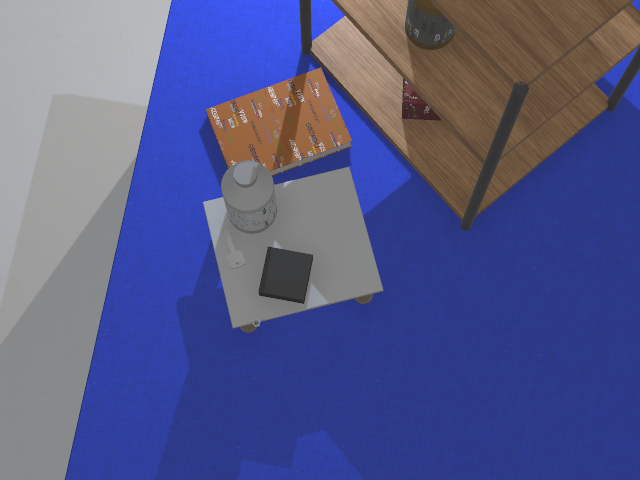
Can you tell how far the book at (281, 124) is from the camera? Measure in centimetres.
The image puts the book at (281, 124) at a depth of 177 cm.
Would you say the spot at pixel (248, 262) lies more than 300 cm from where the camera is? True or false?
false
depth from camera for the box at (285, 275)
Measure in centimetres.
The camera is separated from the box at (285, 275) by 162 cm.
